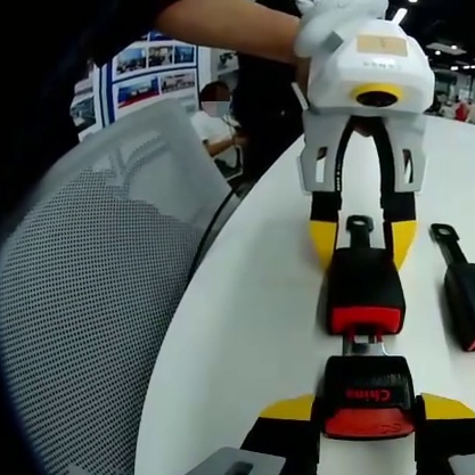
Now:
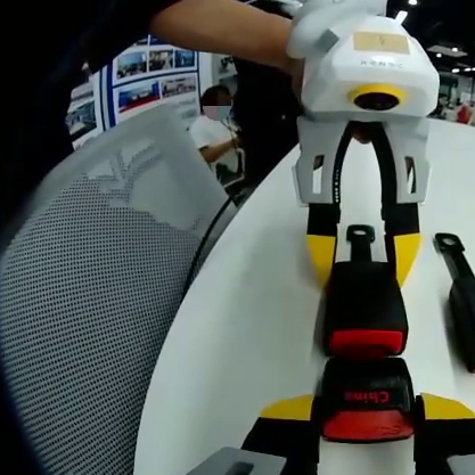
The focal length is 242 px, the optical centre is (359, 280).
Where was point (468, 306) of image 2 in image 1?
[463, 291]
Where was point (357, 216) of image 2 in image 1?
[356, 208]
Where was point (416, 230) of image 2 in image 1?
[412, 217]
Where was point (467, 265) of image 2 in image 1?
[461, 254]
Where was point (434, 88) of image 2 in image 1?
[430, 88]
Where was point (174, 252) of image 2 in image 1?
[179, 241]
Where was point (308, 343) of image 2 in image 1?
[309, 324]
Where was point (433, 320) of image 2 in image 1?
[429, 304]
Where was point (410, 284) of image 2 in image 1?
[407, 267]
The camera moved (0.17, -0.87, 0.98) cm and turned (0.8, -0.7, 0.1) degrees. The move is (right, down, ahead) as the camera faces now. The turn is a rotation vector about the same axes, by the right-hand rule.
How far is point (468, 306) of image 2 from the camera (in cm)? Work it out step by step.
Same point in image 1: (463, 291)
Lens distortion: too large to triangulate
Depth ≈ 15.2 cm
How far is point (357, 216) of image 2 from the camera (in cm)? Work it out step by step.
Same point in image 1: (356, 208)
Lens distortion: small
Corrected for the turn = (356, 208) rotated by (-0.8, 0.7, -0.1) degrees = (359, 212)
Disparity in y = 212 - 216 = -4 px, too small to triangulate
Depth ≈ 27.5 cm
